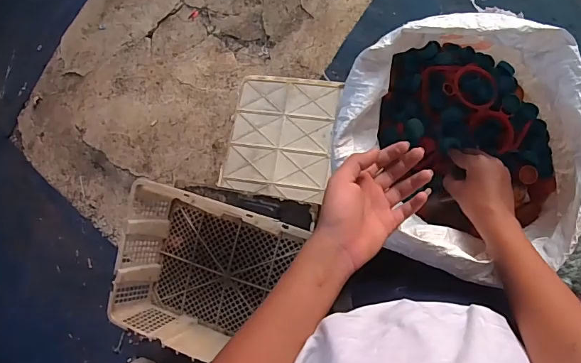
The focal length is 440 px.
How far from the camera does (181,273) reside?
3.667 ft

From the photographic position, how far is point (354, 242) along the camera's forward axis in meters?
0.444

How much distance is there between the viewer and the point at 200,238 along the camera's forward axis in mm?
1110

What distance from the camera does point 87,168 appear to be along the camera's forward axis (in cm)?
176.1

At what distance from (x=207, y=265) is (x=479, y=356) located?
0.881 metres

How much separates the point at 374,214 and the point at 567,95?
0.291m

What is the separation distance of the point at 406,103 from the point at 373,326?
1.382 ft

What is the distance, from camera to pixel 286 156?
3.959 feet

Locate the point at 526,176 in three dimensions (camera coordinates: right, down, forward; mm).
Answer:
(373, -16, 626)

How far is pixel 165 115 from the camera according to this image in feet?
5.491

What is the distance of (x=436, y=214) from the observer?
64.7 centimetres

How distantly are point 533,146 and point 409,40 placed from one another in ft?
0.999

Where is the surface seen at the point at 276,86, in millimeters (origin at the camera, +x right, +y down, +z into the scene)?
(-47, -270, 1231)

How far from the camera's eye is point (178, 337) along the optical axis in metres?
0.962

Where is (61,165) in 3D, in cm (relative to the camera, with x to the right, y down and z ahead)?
(-106.3, -10.0, 180.9)

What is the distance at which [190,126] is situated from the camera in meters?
1.635

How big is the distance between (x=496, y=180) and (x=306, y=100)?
766 mm
